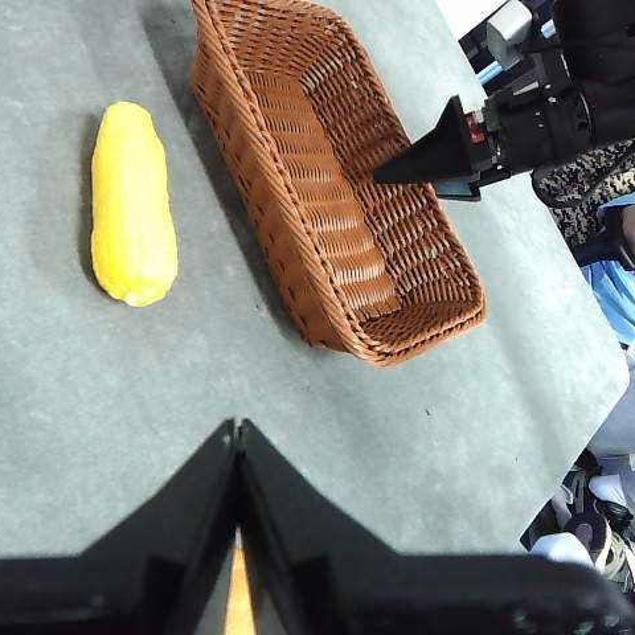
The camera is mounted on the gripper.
| the corn seen at (132, 201) lateral side | left |
